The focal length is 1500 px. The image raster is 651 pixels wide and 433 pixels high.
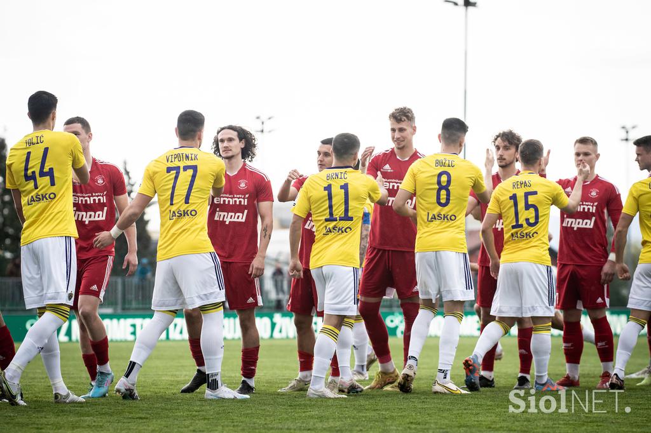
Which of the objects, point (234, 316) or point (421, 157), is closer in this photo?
point (421, 157)

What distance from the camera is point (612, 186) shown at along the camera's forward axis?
60.4 feet

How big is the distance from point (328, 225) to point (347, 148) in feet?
2.66

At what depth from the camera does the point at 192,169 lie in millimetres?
14297

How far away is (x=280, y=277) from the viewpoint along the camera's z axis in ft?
177

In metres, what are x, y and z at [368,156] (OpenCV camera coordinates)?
(0.47, -0.65, 16.34)

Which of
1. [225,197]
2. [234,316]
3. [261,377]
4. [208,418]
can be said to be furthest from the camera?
[234,316]

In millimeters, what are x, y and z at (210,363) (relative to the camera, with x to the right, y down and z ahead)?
(-1097, 1407, 14383)

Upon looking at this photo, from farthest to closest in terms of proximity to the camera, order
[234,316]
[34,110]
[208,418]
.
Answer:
1. [234,316]
2. [34,110]
3. [208,418]

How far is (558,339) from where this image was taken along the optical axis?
46656 mm

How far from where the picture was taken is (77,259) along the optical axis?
52.9 feet

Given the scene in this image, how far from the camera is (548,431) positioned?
10.8 m

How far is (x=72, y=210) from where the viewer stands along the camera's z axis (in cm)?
1432

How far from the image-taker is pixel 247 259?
54.9ft

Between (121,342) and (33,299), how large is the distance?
30142 millimetres

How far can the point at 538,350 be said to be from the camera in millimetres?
16125

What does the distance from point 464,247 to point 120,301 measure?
108 ft

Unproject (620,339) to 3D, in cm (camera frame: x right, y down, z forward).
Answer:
(340, 142, 1733)

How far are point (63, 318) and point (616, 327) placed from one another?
125 feet

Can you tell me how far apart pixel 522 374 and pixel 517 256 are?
6.13 feet

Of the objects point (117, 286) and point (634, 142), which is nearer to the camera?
point (634, 142)

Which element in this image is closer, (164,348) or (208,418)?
(208,418)

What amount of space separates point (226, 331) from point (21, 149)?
31282 mm
